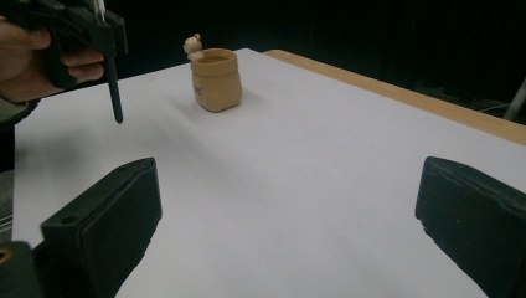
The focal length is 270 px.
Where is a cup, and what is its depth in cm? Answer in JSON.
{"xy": [217, 81], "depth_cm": 39.7}
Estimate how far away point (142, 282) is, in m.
0.205
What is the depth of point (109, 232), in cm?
6.4
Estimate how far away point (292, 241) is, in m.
0.230
